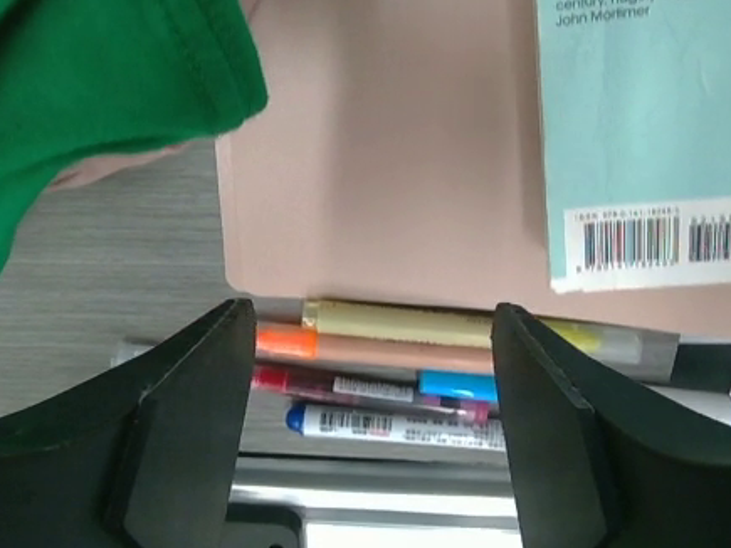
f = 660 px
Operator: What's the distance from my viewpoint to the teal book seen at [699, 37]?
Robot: I'd estimate 156 millimeters.
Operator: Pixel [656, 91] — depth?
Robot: About 164 millimeters from the camera.
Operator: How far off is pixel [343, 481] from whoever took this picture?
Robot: Somewhere near 280 millimeters.
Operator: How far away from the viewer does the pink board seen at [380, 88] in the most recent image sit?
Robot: I'd say 200 millimeters.
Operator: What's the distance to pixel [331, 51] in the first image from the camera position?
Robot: It's 197 millimeters away.
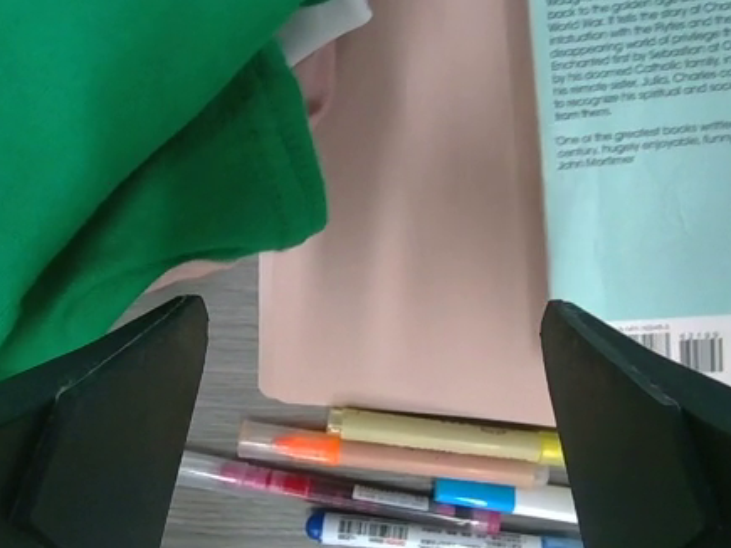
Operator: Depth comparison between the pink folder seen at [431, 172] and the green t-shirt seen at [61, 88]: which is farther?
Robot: It's the pink folder.
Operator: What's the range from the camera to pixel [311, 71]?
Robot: It's about 205 millimeters away.
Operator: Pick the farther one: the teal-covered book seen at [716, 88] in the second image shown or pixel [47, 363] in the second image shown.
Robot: The more distant is the teal-covered book seen at [716, 88] in the second image shown.
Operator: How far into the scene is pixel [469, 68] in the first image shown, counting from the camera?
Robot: About 195 millimeters.
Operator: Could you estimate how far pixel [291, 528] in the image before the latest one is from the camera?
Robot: Looks like 285 millimeters.
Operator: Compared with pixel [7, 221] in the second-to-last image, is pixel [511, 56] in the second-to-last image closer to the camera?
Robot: no
